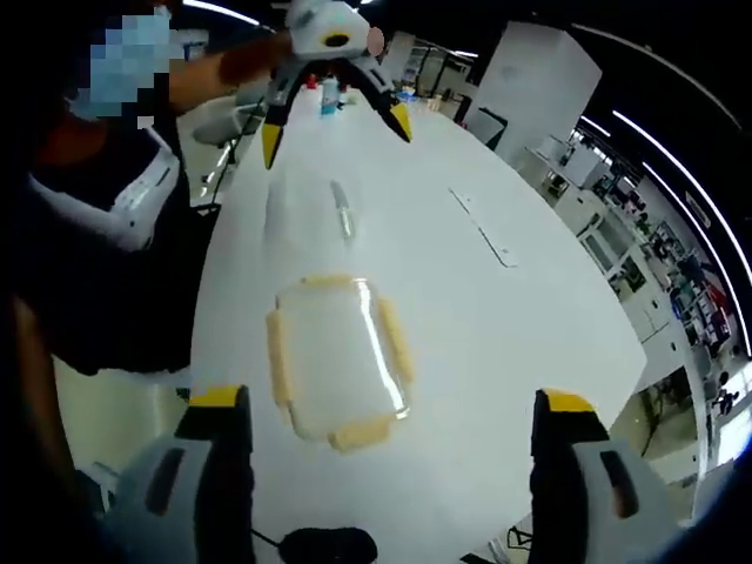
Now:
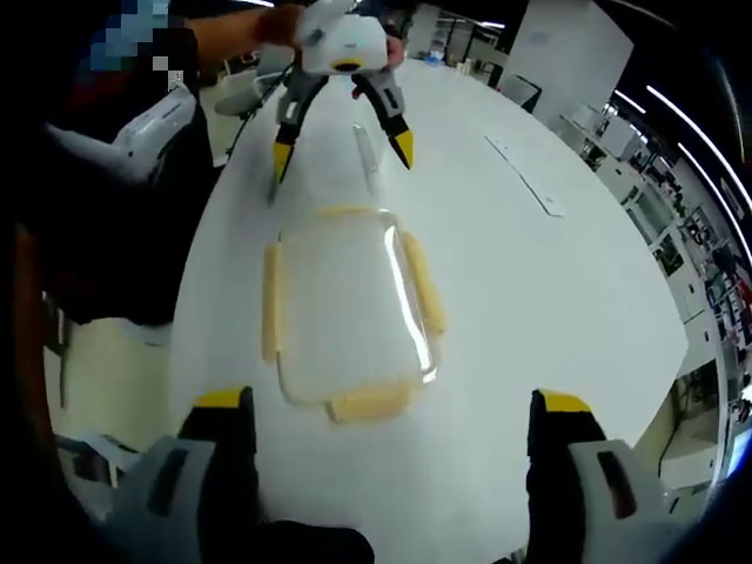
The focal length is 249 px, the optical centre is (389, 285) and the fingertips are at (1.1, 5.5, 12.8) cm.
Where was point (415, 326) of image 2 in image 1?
[389, 376]
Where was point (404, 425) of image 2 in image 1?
[388, 451]
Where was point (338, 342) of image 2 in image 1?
[334, 390]
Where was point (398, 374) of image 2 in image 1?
[380, 412]
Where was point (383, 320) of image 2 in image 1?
[365, 371]
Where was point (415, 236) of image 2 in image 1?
[387, 300]
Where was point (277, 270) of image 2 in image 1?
[282, 336]
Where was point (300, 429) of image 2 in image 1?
[310, 457]
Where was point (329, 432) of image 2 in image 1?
[333, 459]
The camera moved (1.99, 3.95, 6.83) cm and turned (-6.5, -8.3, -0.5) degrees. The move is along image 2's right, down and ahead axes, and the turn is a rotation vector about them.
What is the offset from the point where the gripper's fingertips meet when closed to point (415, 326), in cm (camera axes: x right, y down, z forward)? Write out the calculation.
In image 1: (389, 376)
Lens distortion: too large to triangulate
Estimated depth ≈ 23.1 cm
Right of the camera = (x − centre x) × depth / focal length = (415 − 389) × 23.1 / 249 = 2.4 cm
Down from the camera = (y − centre y) × depth / focal length = (326 − 285) × 23.1 / 249 = 3.8 cm
From the fingertips = (right, down, depth) − fingertips = (2.4, 3.8, 23.1) − (1.1, 5.5, 12.8) = (1.3, -1.7, 10.3) cm
Would the fingertips close on that exact spot? no
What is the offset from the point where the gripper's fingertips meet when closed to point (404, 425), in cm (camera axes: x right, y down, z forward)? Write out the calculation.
In image 1: (388, 451)
Lens distortion: too large to triangulate
Estimated depth ≈ 18.4 cm
Right of the camera ≈ 1.3 cm
Down from the camera ≈ 11.7 cm
From the fingertips = (right, down, depth) − fingertips = (1.3, 11.7, 18.4) − (1.1, 5.5, 12.8) = (0.2, 6.2, 5.6) cm
Would the fingertips close on that exact spot? no
